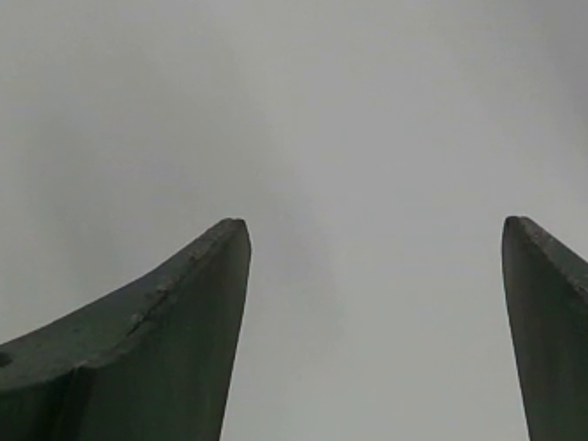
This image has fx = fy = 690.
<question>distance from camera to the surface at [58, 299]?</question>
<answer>Roughly 35.9 cm</answer>
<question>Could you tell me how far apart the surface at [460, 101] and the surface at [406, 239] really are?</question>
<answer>Roughly 8.9 cm</answer>
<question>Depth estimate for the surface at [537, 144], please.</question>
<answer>Roughly 39.4 cm</answer>
